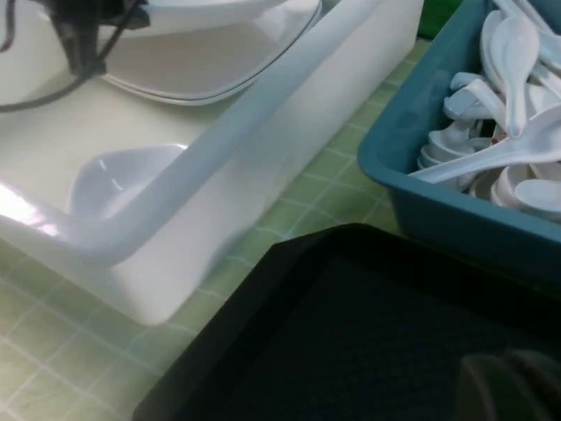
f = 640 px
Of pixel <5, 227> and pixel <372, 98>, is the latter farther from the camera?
yes

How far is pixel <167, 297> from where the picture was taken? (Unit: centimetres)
Close to 47.8 cm.

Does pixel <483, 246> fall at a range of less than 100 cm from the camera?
yes

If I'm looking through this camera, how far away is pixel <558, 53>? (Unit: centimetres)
Around 57.5 cm.

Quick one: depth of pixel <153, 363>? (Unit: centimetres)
Somewhere near 47.5 cm.

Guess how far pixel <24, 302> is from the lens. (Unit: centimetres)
The depth is 52.7 cm.

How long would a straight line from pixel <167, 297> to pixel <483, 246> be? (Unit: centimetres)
Somewhere around 23.9 cm.

